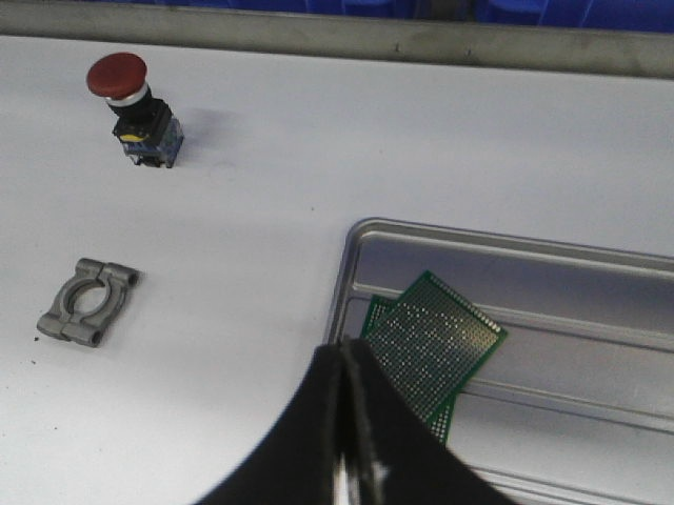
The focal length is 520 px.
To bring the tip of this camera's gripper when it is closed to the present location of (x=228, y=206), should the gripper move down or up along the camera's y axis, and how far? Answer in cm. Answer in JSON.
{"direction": "up", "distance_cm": 5.6}

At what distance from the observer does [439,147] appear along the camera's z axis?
0.376 m

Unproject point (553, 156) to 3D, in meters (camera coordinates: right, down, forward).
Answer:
(0.153, -0.059, 0.364)

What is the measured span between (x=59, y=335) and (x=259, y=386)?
0.125 meters

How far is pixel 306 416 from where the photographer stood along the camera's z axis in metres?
0.083

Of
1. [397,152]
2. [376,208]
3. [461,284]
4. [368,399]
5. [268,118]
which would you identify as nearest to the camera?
[368,399]

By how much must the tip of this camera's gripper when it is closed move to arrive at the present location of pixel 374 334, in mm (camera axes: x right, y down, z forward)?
(21, 23, 187)

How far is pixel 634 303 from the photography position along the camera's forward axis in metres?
0.300

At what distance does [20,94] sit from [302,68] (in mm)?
240

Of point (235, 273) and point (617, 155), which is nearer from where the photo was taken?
point (235, 273)

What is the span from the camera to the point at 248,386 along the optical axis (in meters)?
0.296

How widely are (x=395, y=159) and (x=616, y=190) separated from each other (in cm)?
14.7

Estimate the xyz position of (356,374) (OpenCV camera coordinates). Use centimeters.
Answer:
(0.4, 2.5, 9.6)

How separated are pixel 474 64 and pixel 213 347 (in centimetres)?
29.5

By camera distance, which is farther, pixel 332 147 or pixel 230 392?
pixel 332 147

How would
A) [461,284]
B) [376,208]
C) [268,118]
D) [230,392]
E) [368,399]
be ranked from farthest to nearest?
[268,118]
[376,208]
[461,284]
[230,392]
[368,399]

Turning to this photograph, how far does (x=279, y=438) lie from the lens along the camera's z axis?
0.252 ft

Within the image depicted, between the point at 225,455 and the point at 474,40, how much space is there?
13.20 inches

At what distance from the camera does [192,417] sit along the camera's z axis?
0.948ft

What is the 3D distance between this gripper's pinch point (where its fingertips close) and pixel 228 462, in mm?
189

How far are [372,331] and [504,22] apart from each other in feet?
0.835

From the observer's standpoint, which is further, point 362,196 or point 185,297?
point 362,196

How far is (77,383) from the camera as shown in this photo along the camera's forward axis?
304 millimetres

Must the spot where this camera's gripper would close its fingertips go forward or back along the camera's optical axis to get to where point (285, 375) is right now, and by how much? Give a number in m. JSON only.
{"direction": "forward", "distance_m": 0.181}

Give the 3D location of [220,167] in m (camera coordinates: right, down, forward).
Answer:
(-0.083, -0.054, 0.383)

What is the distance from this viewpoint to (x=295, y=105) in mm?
410

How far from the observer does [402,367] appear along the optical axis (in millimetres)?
292
